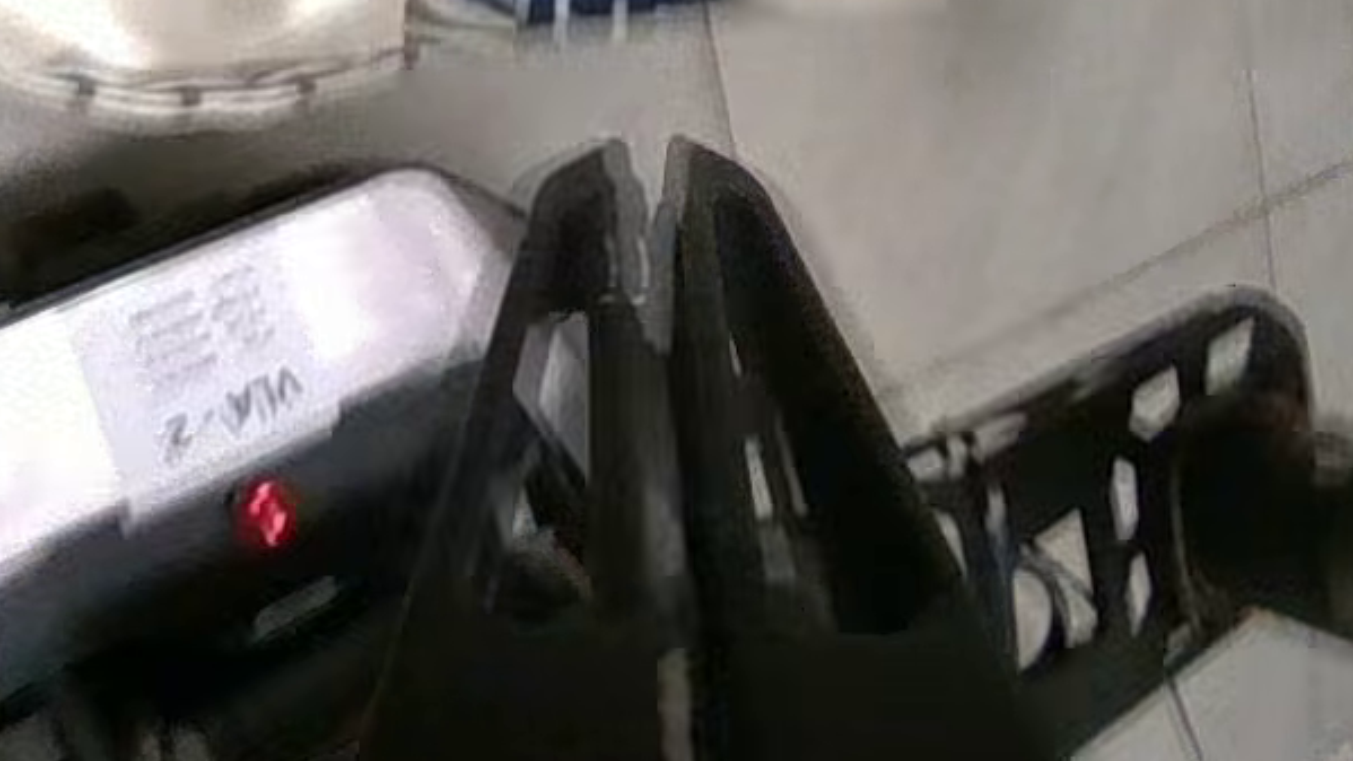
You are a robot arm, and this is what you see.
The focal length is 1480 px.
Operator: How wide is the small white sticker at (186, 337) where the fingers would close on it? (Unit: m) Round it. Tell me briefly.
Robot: Close to 0.09 meters.
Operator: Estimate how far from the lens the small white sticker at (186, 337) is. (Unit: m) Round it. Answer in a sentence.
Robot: I'd estimate 0.60 meters.
